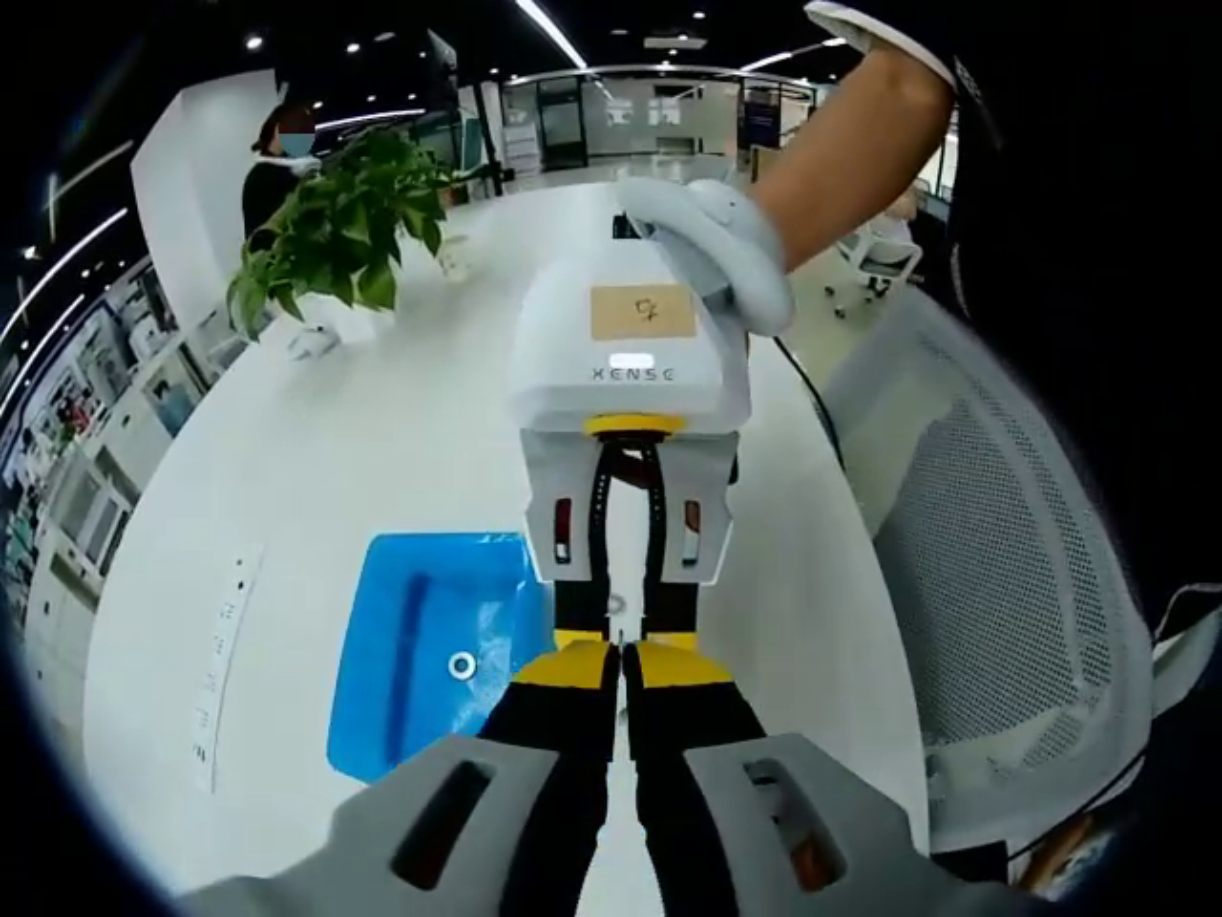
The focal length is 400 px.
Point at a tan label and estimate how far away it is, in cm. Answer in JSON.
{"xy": [652, 310], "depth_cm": 9.1}
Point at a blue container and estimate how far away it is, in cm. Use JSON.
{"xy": [440, 597], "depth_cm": 26.2}
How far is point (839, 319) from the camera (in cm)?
188.2
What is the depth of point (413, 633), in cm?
24.2
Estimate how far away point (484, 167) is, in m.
1.309
